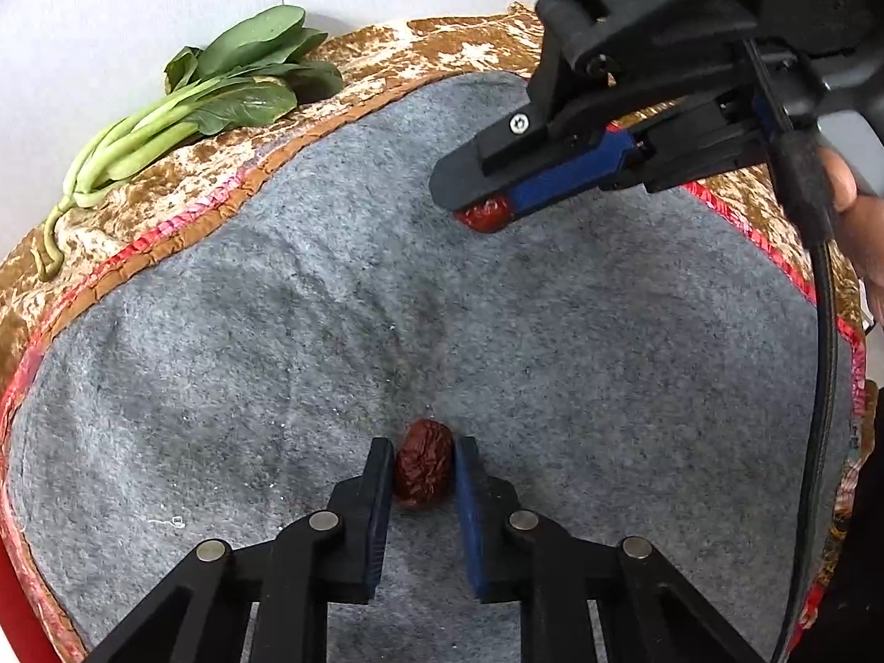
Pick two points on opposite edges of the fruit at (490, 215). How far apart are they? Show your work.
Physical size ≈ 1.5 cm
Edge pixels: (466, 226), (510, 207)
Size in the image = sqrt((510 - 466)^2 + (226 - 207)^2) = 48 px
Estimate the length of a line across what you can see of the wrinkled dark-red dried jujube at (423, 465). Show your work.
Physical size ≈ 2.9 cm
Edge pixels: (421, 508), (427, 418)
Size in the image = sqrt((427 - 421)^2 + (508 - 418)^2) = 90 px
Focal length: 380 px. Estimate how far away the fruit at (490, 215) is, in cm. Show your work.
Distance = focal length * physical size / size in the image = 380 * 1.5 / 48 = 11.9 cm
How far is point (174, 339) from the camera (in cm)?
11.9
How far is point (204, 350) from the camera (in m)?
0.120
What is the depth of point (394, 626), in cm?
9.2
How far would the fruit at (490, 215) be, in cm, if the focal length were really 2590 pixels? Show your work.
Distance = focal length * physical size / size in the image = 2590 * 1.5 / 48 = 80.9 cm
